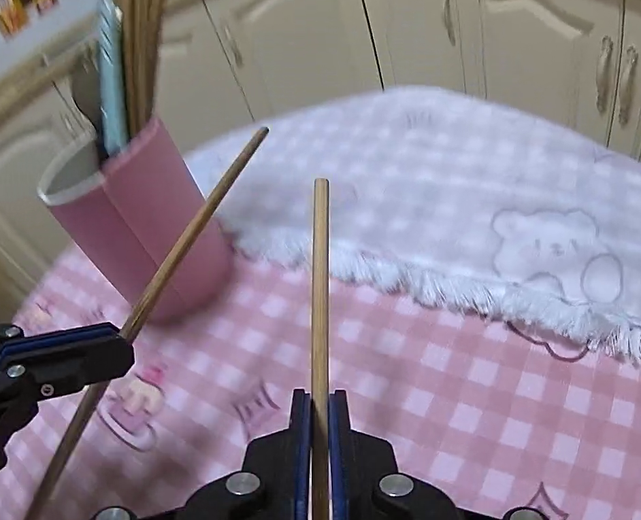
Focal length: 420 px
Question: Estimate the distance that separates point 231,96 and the white fringed cloth located at 488,206. Tell me briefly.
Answer: The distance of point 231,96 from the white fringed cloth located at 488,206 is about 1022 mm.

Question: Estimate the distance that separates point 568,183 and point 0,291. Tell me briefly.
Answer: The distance of point 568,183 from point 0,291 is about 1475 mm.

Question: Estimate the distance that separates point 418,36 and point 514,272. Tell me briefly.
Answer: The distance of point 418,36 from point 514,272 is about 959 mm.

Question: Estimate the distance that separates point 67,508 and point 548,56. Tell me briefly.
Answer: The distance of point 67,508 from point 548,56 is about 880 mm.

Question: distance camera the white fringed cloth located at 488,206
Tell me briefly.
Answer: The camera is separated from the white fringed cloth located at 488,206 by 242 mm.

Question: Is point 514,272 farther from the camera than point 231,96? Return a boolean.
Answer: false

